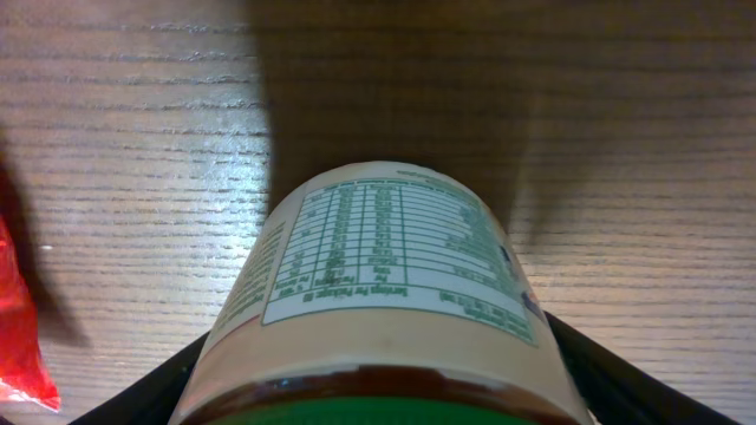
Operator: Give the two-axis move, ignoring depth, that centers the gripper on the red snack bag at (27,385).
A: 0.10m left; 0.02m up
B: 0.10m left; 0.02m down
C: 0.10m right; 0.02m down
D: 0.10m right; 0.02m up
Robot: B
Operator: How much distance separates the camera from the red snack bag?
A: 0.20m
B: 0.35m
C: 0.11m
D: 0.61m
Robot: C
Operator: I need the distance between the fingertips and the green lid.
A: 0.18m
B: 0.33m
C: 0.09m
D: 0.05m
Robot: D
